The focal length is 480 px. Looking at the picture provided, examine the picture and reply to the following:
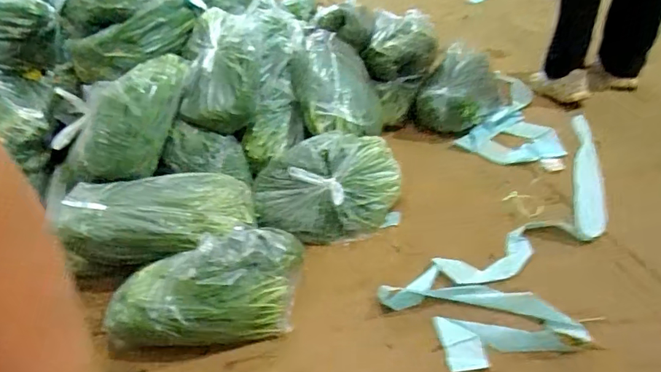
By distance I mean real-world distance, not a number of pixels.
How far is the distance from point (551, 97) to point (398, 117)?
50.4 cm

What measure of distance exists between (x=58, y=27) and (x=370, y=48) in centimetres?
97.4

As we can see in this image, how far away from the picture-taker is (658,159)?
1.342 m

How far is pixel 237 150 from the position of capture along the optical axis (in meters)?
1.304

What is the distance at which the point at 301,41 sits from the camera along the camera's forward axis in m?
1.519

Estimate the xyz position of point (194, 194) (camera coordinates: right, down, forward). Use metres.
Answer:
(-0.324, 0.020, 1.149)

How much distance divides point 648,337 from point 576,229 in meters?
0.277

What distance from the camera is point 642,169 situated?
4.445 feet

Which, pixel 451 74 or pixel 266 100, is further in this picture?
pixel 451 74

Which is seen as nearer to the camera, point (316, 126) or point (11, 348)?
point (11, 348)

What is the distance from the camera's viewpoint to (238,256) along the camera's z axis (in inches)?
39.71

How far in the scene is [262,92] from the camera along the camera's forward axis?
1.431 meters

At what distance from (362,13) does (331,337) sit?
111.4 centimetres

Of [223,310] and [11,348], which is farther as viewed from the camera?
[223,310]

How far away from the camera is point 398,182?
130.0cm

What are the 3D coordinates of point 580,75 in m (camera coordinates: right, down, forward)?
(0.796, -0.352, 1.541)

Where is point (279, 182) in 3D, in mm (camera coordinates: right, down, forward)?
(-132, -9, 1262)

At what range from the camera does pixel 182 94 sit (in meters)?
1.334

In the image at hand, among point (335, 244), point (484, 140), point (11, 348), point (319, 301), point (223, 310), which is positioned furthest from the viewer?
point (484, 140)

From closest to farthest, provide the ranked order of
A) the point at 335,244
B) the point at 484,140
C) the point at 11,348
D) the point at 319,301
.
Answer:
the point at 11,348 → the point at 319,301 → the point at 335,244 → the point at 484,140

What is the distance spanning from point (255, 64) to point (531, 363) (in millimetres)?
1034

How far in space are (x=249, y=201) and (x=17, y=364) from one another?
0.934 meters

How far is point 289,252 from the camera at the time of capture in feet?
3.487
